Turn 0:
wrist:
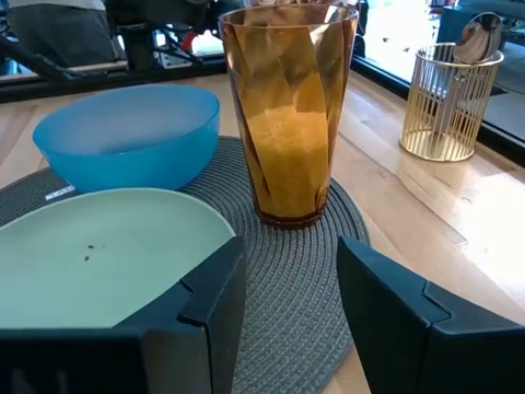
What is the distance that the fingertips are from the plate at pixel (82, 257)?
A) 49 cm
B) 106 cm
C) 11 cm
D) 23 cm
D
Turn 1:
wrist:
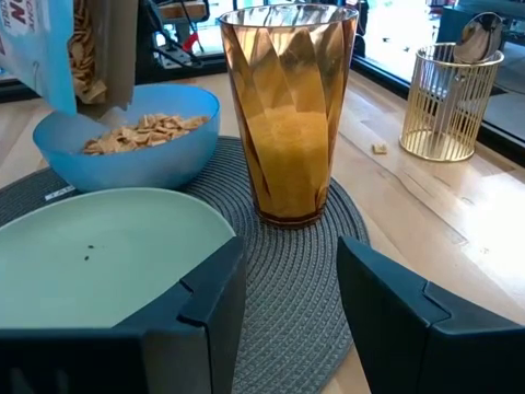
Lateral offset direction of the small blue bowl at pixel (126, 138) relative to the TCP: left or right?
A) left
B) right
A
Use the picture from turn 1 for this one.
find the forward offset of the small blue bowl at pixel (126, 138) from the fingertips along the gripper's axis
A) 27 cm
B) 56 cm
A
